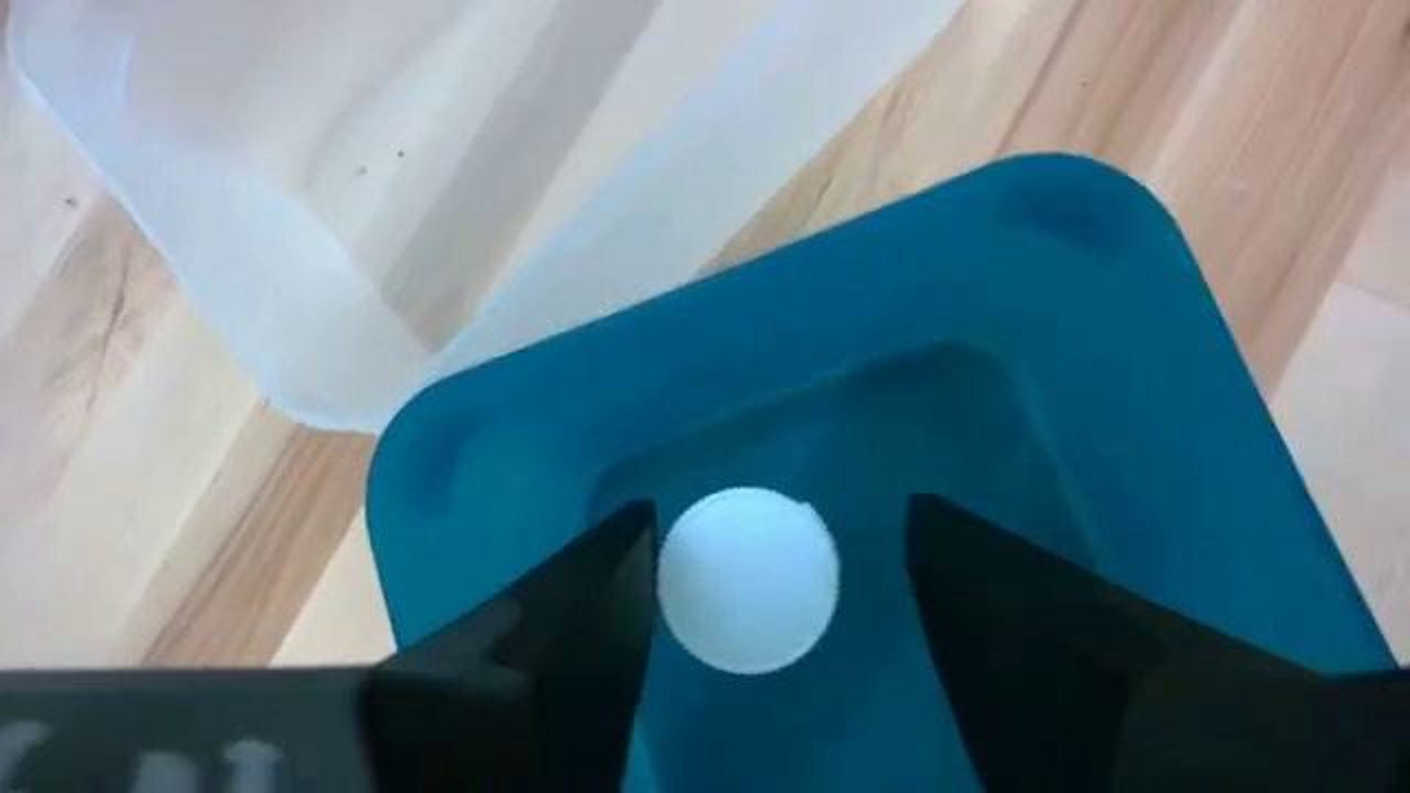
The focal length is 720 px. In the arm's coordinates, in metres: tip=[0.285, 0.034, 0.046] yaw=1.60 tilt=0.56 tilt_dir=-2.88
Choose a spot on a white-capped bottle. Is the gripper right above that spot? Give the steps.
White-capped bottle: pixel (750, 578)
Where the gripper would land: (778, 528)
Error right in the image ~ -0.003 m
Error up in the image ~ -0.007 m
Image right, in the arm's axes = (cos(yaw), sin(yaw)) = (cos(1.60), sin(1.60)) = (-0.029, 1.000)
Image up, in the arm's axes = (-sin(yaw), cos(yaw)) = (-1.000, -0.029)
Move = error right * image right + error up * image up = -0.003 * (-0.029, 1.000) + (-0.007) * (-1.000, -0.029) = (0.007, -0.003) m
Goal = tip + move = (0.285, 0.034) + (0.007, -0.003) = (0.292, 0.031) m
Length of the move = sqrt(0.007**2 + (-0.003)**2) = 0.008 m
Lined up (within 0.02 m)? 0.008 < 0.02, so yes
